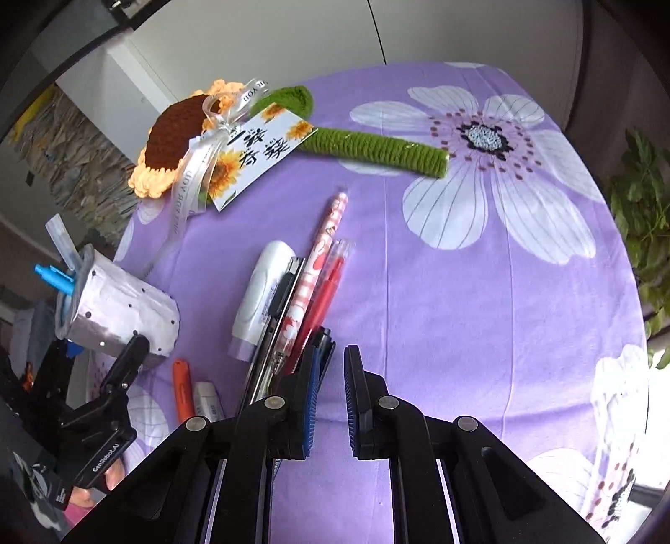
### Find the depth of the red pen near (327, 293). Measure in meters.
I'd say 0.152 metres.

### From the camera's point of view, is the crochet sunflower near (168, 138) more than 0.5 metres away? True or false?
False

### Given the small white eraser near (207, 402) and the green stem near (377, 147), return the one closer to the camera.
The closer one is the small white eraser.

### Say the depth of the white correction tape near (260, 293). Measure in meters.
0.150 metres or so.

### Between the pink patterned pen near (318, 268) and the point at (147, 211), which is further from where the shot was taken?
The point at (147, 211).

### Estimate how far from the lens the cup near (122, 310) is. Measure in meters.
Looks like 0.135 metres.

### Can you tell how far the point at (322, 459) is from the camera, in meters?
Depth: 0.123 metres.

